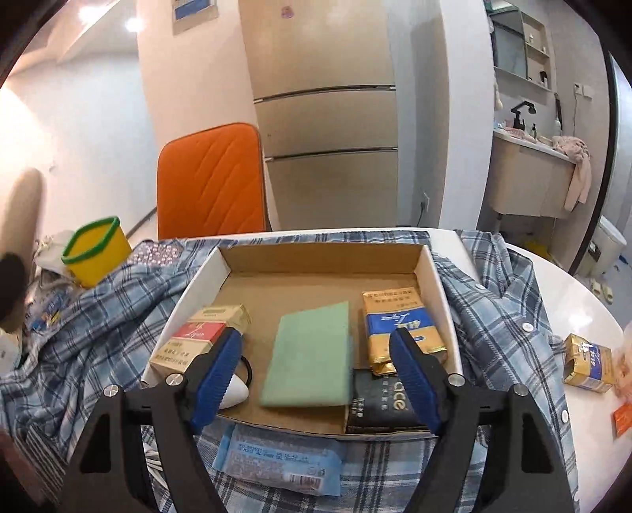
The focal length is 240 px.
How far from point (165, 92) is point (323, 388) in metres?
1.78

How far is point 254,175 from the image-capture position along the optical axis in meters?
0.40

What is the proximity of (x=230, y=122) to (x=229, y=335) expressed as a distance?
1.50 metres

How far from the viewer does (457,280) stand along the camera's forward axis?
0.22m

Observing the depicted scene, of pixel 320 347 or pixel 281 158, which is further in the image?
pixel 281 158

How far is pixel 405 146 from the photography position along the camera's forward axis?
4.155ft

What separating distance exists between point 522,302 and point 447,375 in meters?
0.21

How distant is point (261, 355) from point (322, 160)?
82.2cm

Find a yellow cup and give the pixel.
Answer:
(97, 251)

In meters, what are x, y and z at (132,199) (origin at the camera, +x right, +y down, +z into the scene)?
(-2.206, -0.803, 2.219)

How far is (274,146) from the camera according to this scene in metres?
0.84

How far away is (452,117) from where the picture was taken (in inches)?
29.35

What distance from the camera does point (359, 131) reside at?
2.565 ft

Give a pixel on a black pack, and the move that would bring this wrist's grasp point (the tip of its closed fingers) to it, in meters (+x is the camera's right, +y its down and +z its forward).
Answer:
[379,399], offset (0.043, 0.055, 0.016)

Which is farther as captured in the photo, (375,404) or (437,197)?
(437,197)

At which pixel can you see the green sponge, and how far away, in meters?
[310,365], 0.171 meters

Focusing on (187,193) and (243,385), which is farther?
(187,193)

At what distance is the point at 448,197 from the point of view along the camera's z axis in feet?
3.23

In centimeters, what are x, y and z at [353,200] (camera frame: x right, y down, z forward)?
(15.6, -26.9, 96.5)

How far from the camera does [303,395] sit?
15.5 cm

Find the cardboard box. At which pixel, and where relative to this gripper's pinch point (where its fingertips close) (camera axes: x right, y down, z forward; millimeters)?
[328,272], offset (13, -29, 147)
